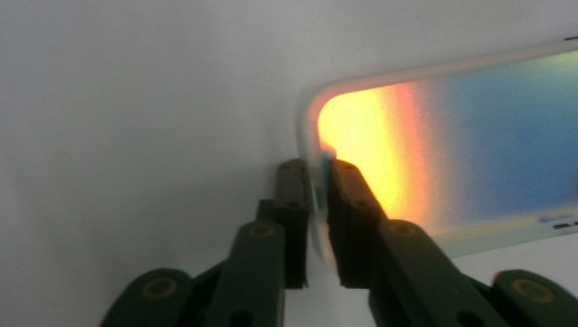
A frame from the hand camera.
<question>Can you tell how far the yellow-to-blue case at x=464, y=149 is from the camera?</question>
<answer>Looks like 9.8 cm.</answer>
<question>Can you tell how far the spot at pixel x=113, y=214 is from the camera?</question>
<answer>Looks like 10.6 cm.</answer>
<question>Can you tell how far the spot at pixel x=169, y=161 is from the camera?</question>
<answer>Looks like 10.2 cm.</answer>
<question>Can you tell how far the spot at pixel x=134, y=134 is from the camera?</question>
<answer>Looks like 9.8 cm.</answer>
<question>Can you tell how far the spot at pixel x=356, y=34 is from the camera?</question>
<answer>Looks like 9.8 cm.</answer>
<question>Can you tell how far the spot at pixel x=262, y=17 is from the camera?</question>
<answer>Looks like 9.2 cm.</answer>
